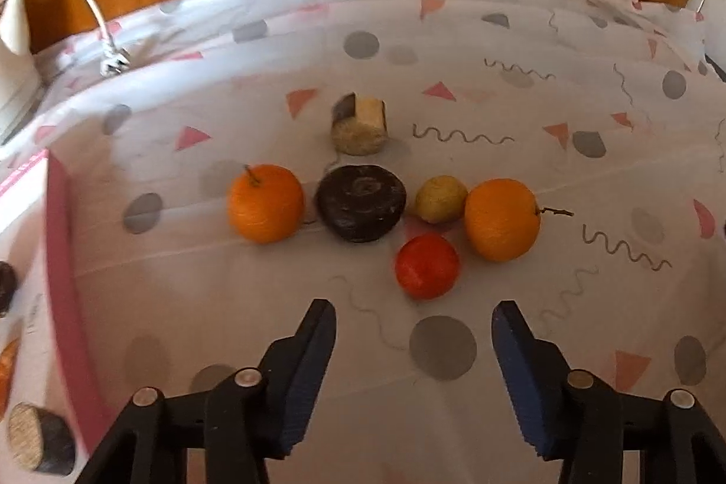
Comparing the tomato @ x=427, y=266 with the round dark fruit @ x=360, y=202, which is smaller in real life? Format: JSON
Answer: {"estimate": "tomato"}
what's the camera-frame offset from the small fruit @ x=440, y=200 to the tomato @ x=427, y=266 (left/right, up/down, forward/back)? I need it in centimeters. Use signs: + is right and down and forward. Format: JSON
Answer: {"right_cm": -0.7, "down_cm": 2.9, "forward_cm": -2.5}
Hey, the place where the round dark fruit @ x=360, y=202 is: how would the tomato @ x=427, y=266 have to move to get there, in the camera's left/right, up/down and forward/back? I need it in centimeters. Count right and down and forward as positive. Format: JSON
Answer: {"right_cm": -3.1, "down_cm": -2.7, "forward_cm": 1.6}
